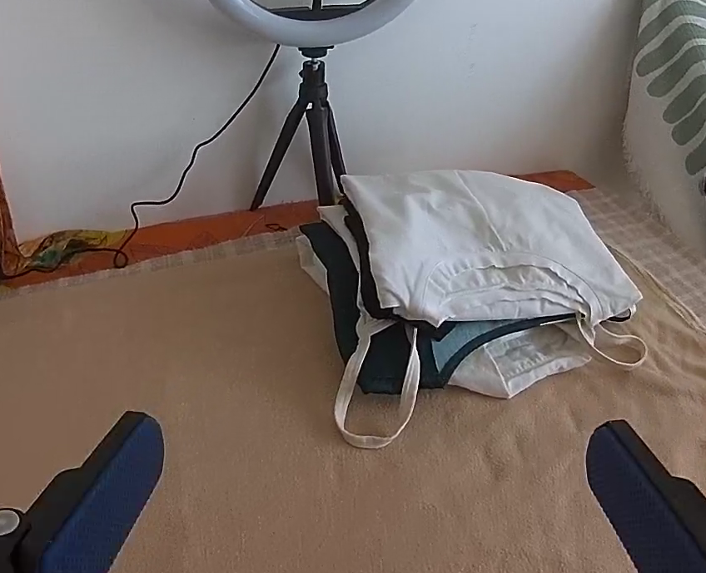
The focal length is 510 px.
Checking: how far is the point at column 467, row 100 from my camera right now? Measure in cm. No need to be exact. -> 66 cm
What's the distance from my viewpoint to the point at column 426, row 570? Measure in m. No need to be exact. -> 0.28 m
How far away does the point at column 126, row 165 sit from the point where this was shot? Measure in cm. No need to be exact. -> 54 cm
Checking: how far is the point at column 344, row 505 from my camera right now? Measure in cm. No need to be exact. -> 32 cm
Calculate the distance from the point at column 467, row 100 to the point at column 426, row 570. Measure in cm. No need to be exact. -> 59 cm
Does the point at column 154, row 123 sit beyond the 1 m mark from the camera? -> Nope
